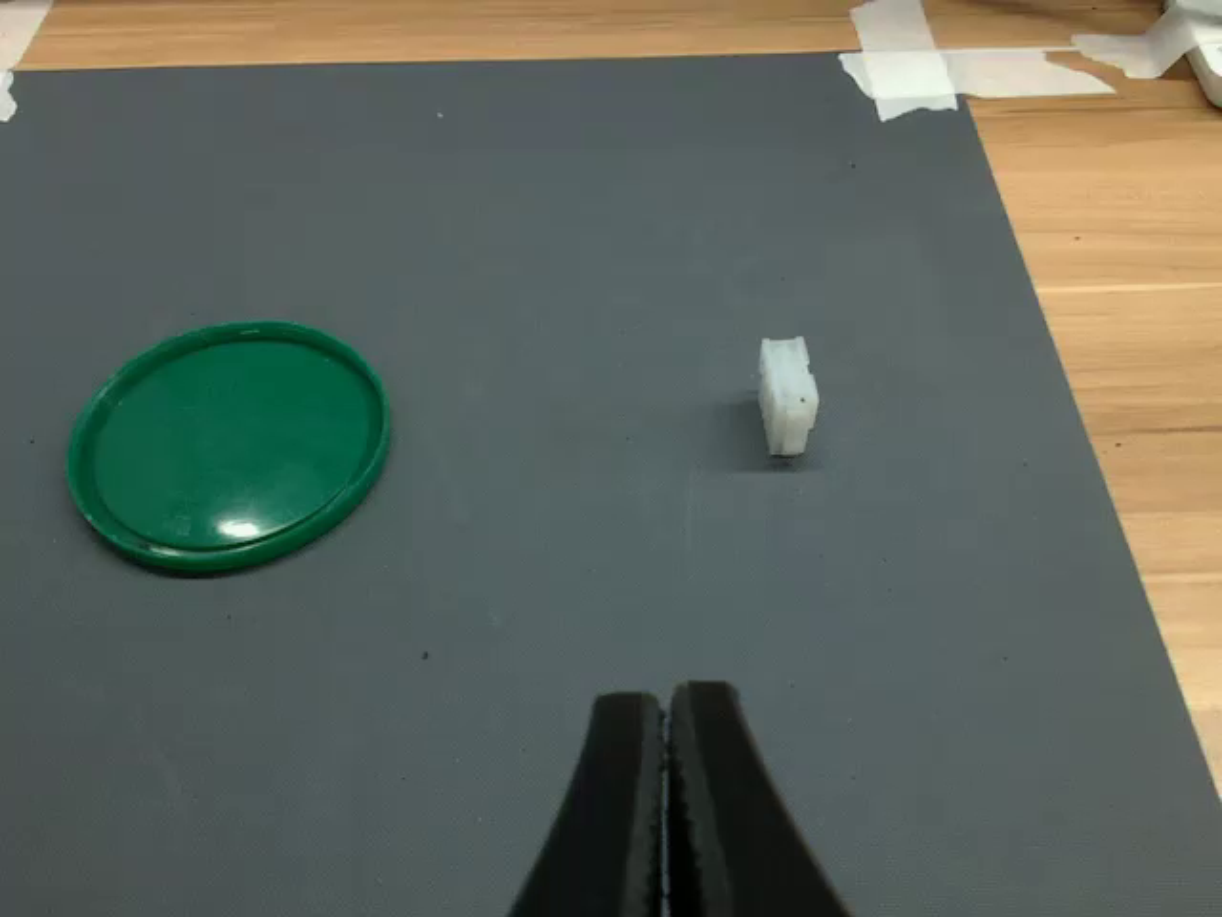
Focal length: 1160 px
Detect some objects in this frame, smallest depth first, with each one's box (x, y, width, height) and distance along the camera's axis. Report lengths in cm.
- white plastic object: [758, 336, 61, 121], 31.5 cm
- green round plate: [67, 321, 323, 250], 33.0 cm
- white plastic object: [1165, 0, 57, 107], 43.1 cm

